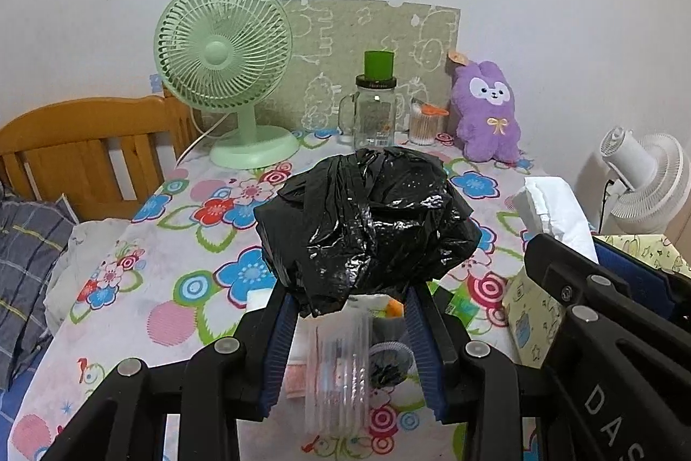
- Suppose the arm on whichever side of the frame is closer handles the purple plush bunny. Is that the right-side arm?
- Yes
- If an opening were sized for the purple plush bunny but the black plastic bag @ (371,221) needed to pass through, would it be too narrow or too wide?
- Too wide
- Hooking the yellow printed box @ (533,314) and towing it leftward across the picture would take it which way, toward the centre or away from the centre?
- Toward the centre
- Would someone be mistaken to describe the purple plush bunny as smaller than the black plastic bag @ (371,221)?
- Yes
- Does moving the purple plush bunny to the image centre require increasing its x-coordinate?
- No
